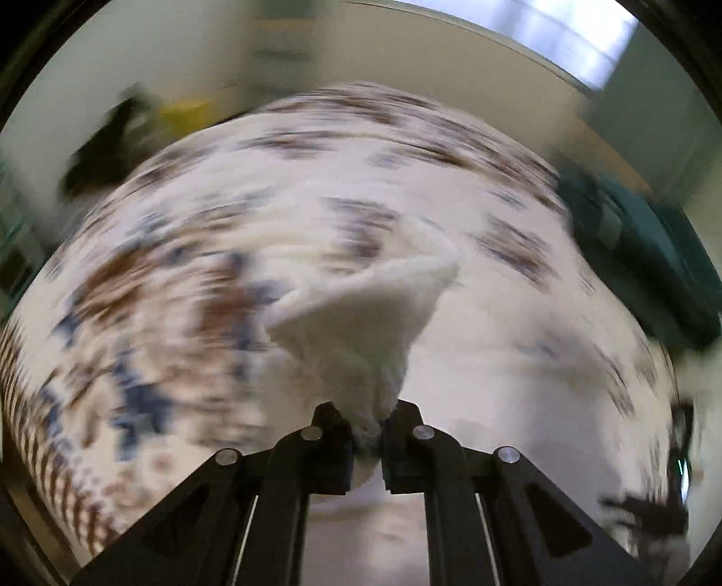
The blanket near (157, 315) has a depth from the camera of 0.272 meters.
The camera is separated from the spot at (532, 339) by 0.397 meters.
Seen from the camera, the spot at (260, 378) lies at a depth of 0.271 meters.
